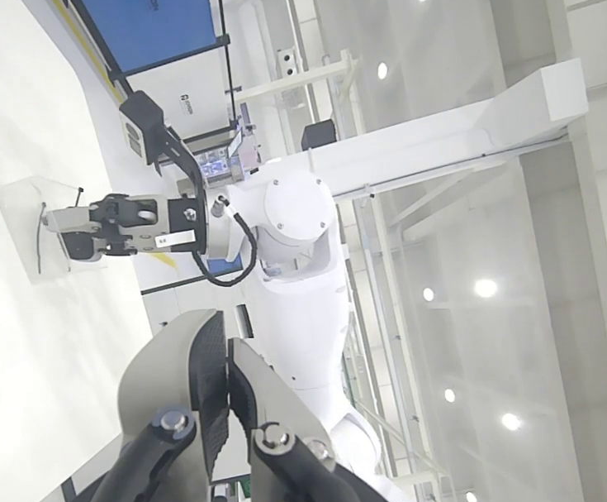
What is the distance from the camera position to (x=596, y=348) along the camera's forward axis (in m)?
3.244

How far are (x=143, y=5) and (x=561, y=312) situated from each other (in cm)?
354.3

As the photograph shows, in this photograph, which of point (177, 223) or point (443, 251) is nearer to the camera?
point (177, 223)

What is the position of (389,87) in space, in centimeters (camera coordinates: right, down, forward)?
(73.6, -154.3, 430.4)

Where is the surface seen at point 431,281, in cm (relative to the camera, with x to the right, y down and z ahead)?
(129.9, 39.4, 442.4)

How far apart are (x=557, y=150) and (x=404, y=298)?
202.0cm

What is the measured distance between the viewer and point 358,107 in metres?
4.703

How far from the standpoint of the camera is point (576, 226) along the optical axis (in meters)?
3.375

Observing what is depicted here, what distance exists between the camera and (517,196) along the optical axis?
3.543m

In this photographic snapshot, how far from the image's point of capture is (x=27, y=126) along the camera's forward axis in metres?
0.399

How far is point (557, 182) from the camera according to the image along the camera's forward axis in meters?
3.425

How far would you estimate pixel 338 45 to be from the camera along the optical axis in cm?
472.3

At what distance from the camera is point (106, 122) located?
2102mm

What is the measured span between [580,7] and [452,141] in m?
0.938

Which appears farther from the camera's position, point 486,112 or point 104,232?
point 486,112

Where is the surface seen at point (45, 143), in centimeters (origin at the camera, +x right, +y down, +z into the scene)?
(-32.7, -13.6, 43.1)

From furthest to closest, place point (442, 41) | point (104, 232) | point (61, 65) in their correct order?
point (442, 41) → point (61, 65) → point (104, 232)

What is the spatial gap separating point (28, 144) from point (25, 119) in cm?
3.2

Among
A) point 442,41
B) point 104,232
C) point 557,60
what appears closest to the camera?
point 104,232

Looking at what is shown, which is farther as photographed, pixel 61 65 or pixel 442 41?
pixel 442 41

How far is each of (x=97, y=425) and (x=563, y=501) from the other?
13.573 ft

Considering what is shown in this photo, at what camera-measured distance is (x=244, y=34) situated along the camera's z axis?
4.264 meters

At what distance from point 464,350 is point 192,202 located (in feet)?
13.808
